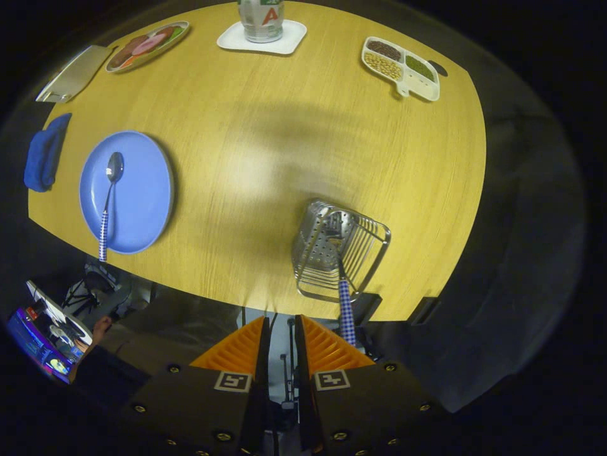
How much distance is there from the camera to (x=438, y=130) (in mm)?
273

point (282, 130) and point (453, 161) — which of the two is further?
point (453, 161)

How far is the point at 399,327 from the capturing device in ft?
3.417

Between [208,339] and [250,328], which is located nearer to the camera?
[250,328]

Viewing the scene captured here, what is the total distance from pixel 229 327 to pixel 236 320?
76mm

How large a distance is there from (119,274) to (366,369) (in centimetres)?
112.4

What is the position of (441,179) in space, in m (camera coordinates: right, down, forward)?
(0.247, -0.100, 0.300)

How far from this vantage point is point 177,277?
0.960ft

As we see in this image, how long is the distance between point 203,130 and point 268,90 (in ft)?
0.381

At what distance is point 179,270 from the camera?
0.290 metres

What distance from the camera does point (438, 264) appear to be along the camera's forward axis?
0.355 metres

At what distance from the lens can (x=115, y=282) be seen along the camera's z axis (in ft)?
2.170

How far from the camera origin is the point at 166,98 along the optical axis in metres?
0.211

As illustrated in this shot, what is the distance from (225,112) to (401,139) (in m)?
0.269

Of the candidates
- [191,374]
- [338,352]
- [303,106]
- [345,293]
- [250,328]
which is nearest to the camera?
[191,374]

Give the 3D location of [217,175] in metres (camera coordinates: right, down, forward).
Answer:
(-0.117, -0.084, 0.262)

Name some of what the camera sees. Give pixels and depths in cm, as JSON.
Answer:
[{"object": "table", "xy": [267, 145], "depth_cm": 26.0}]

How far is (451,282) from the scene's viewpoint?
377mm
